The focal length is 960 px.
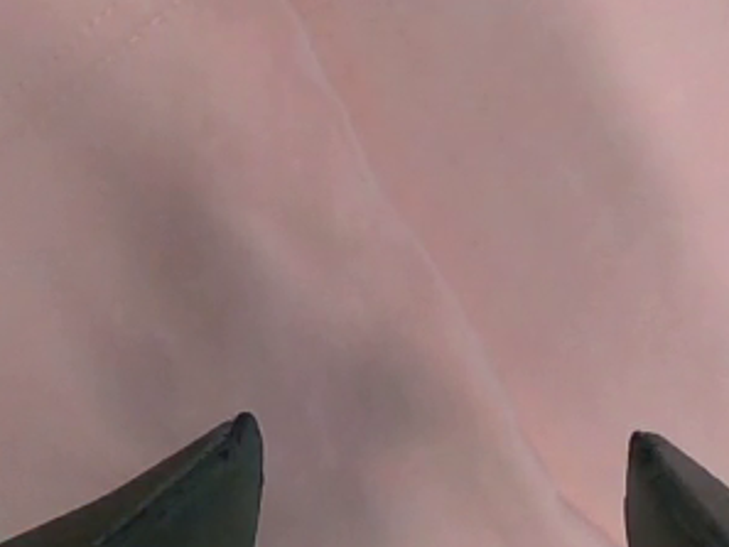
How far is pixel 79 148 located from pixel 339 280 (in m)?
0.062

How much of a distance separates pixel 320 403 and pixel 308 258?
0.035m

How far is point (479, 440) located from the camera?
24.6 centimetres

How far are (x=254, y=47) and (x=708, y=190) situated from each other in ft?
0.414

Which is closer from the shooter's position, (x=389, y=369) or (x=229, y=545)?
(x=229, y=545)

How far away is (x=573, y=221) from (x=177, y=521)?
154mm

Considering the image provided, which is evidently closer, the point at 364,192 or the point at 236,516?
the point at 236,516

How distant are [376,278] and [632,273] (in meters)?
0.072

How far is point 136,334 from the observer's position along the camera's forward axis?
20.9cm

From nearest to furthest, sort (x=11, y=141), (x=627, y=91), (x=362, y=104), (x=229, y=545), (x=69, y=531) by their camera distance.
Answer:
(x=69, y=531), (x=229, y=545), (x=11, y=141), (x=362, y=104), (x=627, y=91)

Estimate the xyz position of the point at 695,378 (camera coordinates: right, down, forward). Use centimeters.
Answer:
(9.5, 3.0, 26.6)

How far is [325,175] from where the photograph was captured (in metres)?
0.214

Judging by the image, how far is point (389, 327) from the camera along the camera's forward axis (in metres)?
0.229

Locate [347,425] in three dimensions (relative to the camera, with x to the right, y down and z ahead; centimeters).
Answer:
(-0.4, 3.7, 23.2)

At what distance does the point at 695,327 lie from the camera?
0.858 ft

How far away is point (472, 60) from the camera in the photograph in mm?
219

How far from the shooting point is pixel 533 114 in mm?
228

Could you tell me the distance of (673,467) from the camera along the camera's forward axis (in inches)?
4.75

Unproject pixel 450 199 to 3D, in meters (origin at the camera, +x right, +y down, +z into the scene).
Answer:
(0.020, -0.017, 0.226)

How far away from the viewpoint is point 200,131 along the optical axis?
20.3cm

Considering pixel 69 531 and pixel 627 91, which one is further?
pixel 627 91

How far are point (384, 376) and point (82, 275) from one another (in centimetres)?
7.2

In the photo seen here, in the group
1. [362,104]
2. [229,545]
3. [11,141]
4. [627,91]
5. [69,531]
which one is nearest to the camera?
[69,531]
